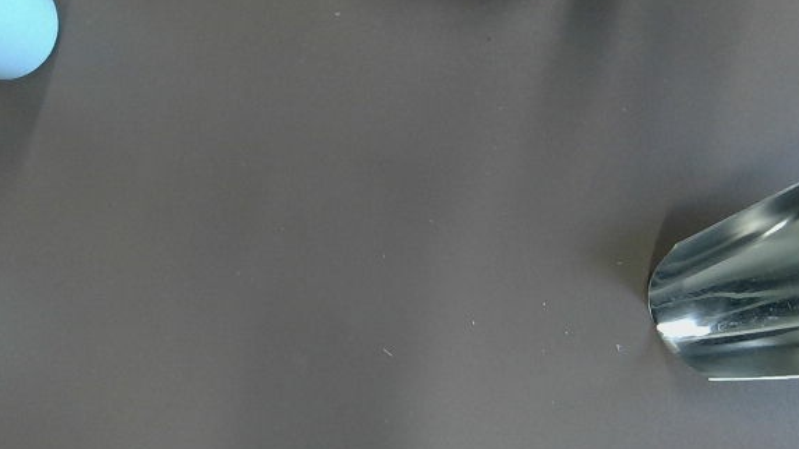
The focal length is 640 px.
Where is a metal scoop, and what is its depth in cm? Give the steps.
Position in the image: (775, 285)
Edge pixels: (767, 197), (767, 379)
Apparent size = 379 − 197 = 182 px
Real size ≈ 9.0 cm
Distance = focal length × real size ÷ apparent size = 640 × 9.0 ÷ 182 = 31.6 cm
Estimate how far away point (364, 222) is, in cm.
33.3
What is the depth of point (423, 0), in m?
0.329
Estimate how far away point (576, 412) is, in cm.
33.4
